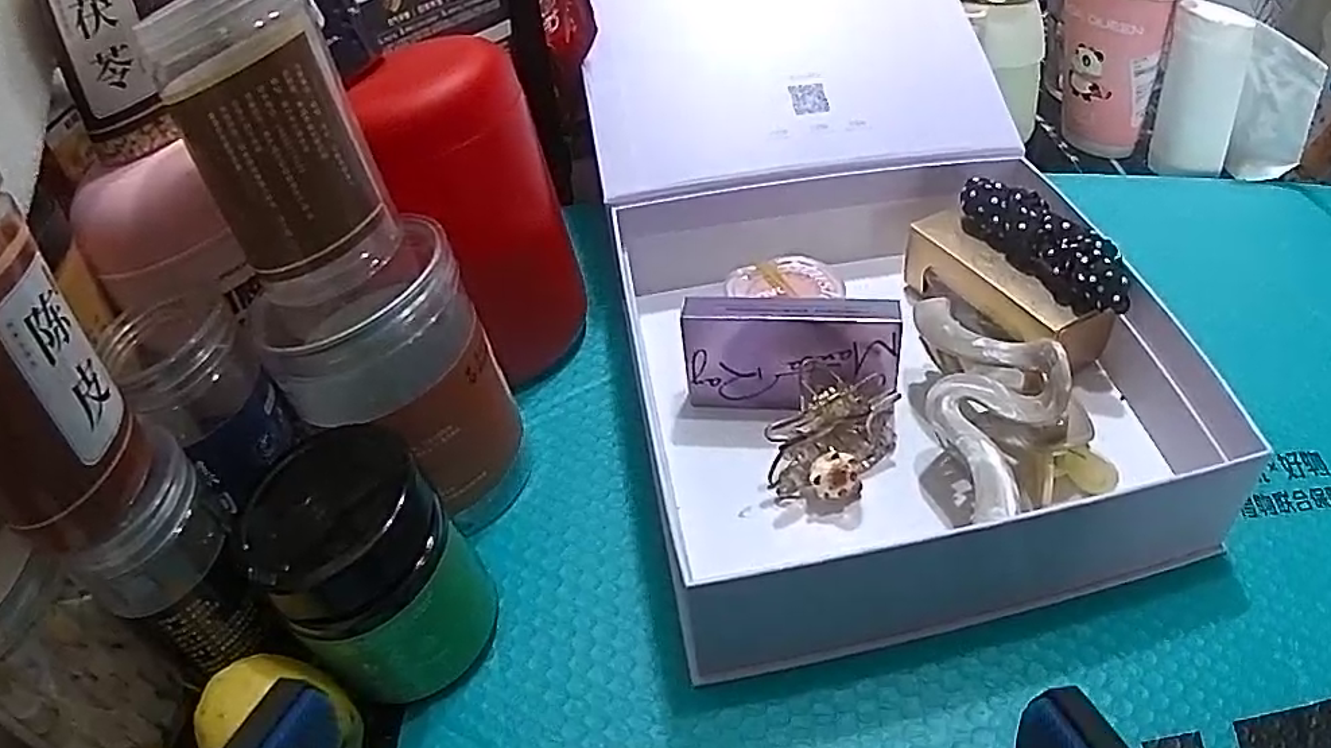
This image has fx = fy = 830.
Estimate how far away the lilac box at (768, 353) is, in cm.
34.1
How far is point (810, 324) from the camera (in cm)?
31.8
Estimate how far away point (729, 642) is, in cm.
26.0
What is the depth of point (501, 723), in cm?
27.4
